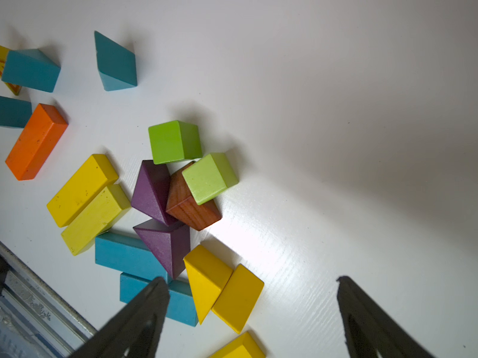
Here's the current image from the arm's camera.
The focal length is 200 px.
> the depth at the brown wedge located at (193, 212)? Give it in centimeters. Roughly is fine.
17 centimeters
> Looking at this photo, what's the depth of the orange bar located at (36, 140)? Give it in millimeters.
218 millimeters
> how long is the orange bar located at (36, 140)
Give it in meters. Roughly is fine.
0.09 meters
